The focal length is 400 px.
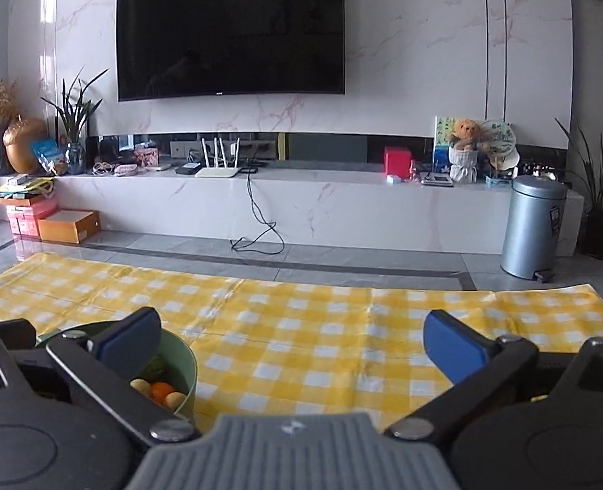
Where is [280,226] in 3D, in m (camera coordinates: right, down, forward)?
(-0.096, -0.085, 1.904)

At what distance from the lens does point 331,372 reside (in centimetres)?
48.7

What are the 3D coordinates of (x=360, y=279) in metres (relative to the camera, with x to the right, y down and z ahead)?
(0.235, 0.137, 1.623)

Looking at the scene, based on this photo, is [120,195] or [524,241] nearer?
[524,241]

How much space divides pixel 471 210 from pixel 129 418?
186.5 cm

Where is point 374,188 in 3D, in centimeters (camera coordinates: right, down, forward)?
(32.1, -24.7, 177.9)

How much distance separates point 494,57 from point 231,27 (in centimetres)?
129.6

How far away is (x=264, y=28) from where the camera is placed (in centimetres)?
172.7

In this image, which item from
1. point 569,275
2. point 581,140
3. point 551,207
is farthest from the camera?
point 581,140

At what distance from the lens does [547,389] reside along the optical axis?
0.260 feet

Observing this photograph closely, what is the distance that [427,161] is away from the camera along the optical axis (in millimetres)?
1950

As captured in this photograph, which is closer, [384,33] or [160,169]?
[384,33]

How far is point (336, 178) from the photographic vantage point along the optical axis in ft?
6.090

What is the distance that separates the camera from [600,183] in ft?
5.405

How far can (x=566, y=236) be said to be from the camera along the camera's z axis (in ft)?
5.411

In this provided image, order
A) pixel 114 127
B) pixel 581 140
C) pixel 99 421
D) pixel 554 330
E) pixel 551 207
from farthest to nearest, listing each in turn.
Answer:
pixel 114 127, pixel 581 140, pixel 551 207, pixel 554 330, pixel 99 421

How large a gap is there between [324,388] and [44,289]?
53.8cm

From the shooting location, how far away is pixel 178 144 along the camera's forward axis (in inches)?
83.56

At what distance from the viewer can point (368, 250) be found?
6.083 feet

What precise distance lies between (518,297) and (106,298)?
70.1cm

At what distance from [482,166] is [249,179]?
112.0cm

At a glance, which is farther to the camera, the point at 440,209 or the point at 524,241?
the point at 440,209

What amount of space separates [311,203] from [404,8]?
41.29 inches
